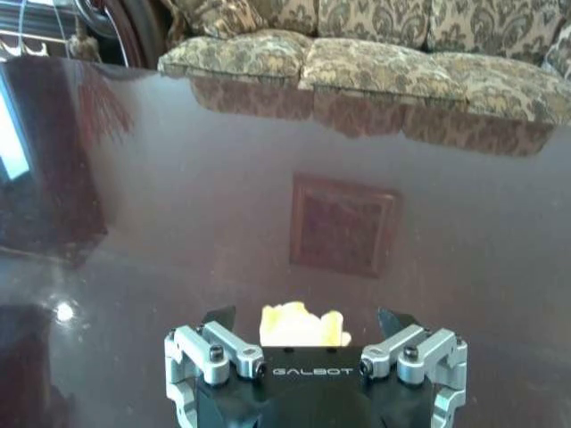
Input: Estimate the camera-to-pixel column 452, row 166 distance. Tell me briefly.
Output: It's 436 mm away.
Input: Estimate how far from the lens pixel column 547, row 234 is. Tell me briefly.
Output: Estimated at 334 mm.
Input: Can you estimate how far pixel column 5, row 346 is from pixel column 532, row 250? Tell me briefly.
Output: About 480 mm.
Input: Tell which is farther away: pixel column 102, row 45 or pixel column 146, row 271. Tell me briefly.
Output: Pixel column 102, row 45 is more distant.
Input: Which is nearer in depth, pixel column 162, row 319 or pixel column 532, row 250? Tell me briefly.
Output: Pixel column 162, row 319 is closer.
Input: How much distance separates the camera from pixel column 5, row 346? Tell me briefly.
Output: It's roughly 205 mm from the lens.
